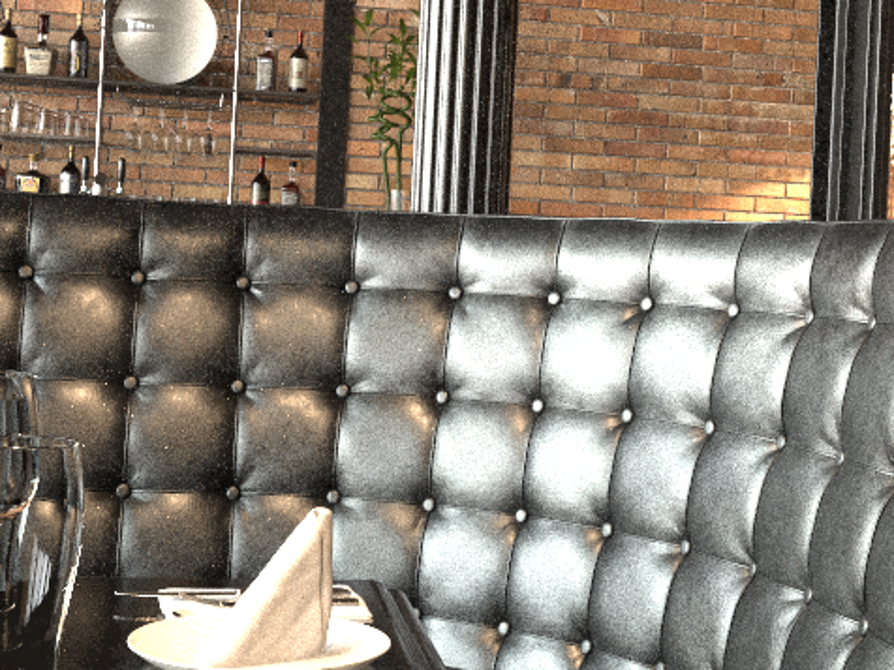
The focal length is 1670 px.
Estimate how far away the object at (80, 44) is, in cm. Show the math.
Edge pixels: (80, 9), (77, 78)
True span ≈ 30.0 cm
Span in the image = √((80 - 77)² + (78 - 9)²) = 69 px
Distance from the camera = focal length · true span / span in the image = 1670 · 30.0 / 69 = 726.1 cm
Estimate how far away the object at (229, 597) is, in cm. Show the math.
Edge pixels: (115, 593), (365, 600)
True span ≈ 25.7 cm
Span in the image = √((365 - 115)² + (600 - 593)²) = 250 px
Distance from the camera = focal length · true span / span in the image = 1670 · 25.7 / 250 = 171.7 cm
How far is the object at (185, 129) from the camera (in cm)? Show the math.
Edge pixels: (185, 109), (186, 154)
True span ≈ 19.4 cm
Span in the image = √((186 - 185)² + (154 - 109)²) = 45 px
Distance from the camera = focal length · true span / span in the image = 1670 · 19.4 / 45 = 720.0 cm
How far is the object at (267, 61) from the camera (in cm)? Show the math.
Edge pixels: (267, 30), (266, 92)
True span ≈ 27.5 cm
Span in the image = √((267 - 266)² + (92 - 30)²) = 62 px
Distance from the camera = focal length · true span / span in the image = 1670 · 27.5 / 62 = 740.7 cm
